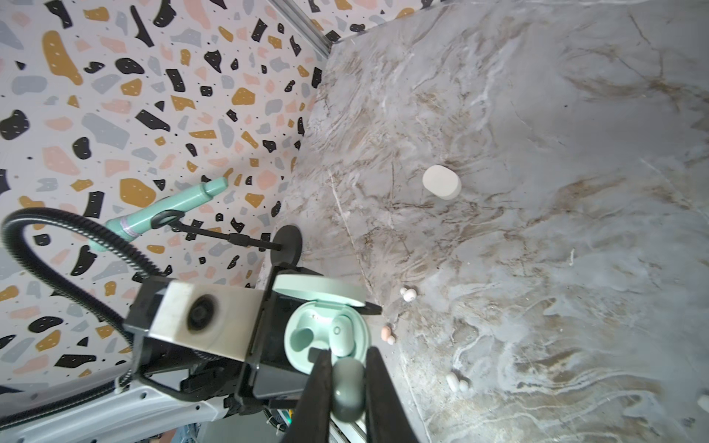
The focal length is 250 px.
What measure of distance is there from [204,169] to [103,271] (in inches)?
11.41

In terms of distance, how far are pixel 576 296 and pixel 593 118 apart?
200 mm

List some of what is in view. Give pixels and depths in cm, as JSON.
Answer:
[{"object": "open mint charging case", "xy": [326, 334], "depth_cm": 15.8}, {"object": "closed white case", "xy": [441, 181], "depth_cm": 38.0}]

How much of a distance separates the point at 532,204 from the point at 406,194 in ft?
0.61

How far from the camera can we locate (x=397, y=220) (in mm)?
443

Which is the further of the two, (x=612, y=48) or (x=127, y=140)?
(x=127, y=140)

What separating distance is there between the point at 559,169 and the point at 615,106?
8.3 centimetres

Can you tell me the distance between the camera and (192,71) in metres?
0.56

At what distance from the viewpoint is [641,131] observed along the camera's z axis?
268 mm

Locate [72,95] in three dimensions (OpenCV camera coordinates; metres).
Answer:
(-0.508, -0.213, 0.453)

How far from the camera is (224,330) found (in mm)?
157

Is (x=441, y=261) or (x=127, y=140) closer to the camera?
(x=441, y=261)

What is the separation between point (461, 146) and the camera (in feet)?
1.30

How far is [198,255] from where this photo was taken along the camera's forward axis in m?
0.65

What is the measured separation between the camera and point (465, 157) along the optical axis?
389 millimetres

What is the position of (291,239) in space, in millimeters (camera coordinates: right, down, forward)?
(-142, 47, 608)

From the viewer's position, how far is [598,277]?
265 mm

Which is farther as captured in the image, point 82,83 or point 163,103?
point 163,103
